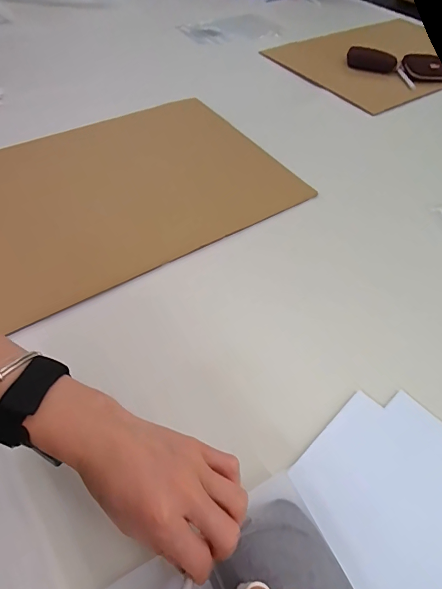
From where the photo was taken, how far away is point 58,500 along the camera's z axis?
305 mm

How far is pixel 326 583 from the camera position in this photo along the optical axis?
0.26m

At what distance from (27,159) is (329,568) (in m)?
0.72

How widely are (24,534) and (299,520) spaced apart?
22.3 centimetres

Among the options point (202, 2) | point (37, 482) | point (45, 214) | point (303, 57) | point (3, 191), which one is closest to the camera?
point (37, 482)

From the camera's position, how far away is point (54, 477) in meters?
0.31

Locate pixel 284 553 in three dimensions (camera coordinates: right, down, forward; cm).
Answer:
(4.7, 19.2, 26.5)

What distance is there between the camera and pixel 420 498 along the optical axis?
0.32 metres

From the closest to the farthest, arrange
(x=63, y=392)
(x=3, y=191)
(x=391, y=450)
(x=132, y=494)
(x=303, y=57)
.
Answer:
(x=132, y=494), (x=63, y=392), (x=391, y=450), (x=3, y=191), (x=303, y=57)

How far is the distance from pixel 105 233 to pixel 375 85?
676 millimetres

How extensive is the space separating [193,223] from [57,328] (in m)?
0.47

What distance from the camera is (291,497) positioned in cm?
29.3

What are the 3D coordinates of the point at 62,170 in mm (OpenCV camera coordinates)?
(-301, -235, 677)

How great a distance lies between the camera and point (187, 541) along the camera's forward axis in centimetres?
22.4

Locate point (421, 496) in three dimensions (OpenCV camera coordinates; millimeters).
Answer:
(180, 182, 321)

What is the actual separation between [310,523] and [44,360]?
0.24 metres

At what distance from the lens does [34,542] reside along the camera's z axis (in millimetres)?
290

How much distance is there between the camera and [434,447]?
1.125ft

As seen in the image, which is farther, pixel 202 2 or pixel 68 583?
pixel 202 2

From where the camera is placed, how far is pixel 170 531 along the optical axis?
0.719 ft

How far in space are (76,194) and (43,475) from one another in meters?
0.56

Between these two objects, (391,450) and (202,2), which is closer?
(391,450)

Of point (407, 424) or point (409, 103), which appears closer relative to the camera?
point (407, 424)
